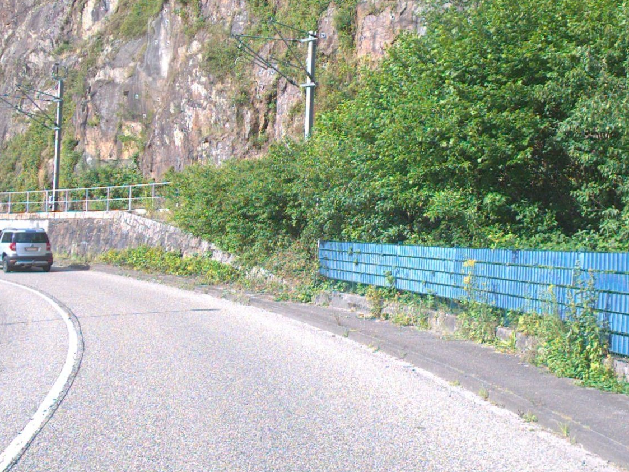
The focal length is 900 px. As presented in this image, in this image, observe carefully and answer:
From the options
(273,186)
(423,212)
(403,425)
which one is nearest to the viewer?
(403,425)

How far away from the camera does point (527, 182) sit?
1965cm

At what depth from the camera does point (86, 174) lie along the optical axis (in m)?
54.2

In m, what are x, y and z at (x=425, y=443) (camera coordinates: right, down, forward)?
(0.86, 1.54, 7.02)

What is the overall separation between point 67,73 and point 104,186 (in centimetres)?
1529

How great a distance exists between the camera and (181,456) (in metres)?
6.77

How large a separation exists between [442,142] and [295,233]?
11.4 meters

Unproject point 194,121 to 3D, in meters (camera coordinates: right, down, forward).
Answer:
(-6.27, -5.72, 47.38)

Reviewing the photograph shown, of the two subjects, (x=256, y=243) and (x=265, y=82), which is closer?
(x=256, y=243)

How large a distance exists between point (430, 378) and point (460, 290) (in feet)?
13.2

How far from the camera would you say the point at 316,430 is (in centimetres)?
759

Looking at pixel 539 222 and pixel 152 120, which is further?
pixel 152 120

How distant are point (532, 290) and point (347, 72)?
96.8 feet

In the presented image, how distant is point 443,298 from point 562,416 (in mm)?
8217

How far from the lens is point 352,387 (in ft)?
32.2

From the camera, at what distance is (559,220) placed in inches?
734

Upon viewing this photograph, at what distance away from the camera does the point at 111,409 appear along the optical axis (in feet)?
28.3

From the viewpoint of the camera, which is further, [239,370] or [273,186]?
[273,186]

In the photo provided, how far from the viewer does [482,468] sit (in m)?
6.19

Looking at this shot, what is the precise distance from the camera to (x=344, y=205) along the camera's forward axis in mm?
19986

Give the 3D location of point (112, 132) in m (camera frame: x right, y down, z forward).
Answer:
(-12.28, -5.97, 54.98)

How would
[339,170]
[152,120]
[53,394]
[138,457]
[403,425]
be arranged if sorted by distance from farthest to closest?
[152,120]
[339,170]
[53,394]
[403,425]
[138,457]

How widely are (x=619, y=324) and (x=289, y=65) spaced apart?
1142 inches
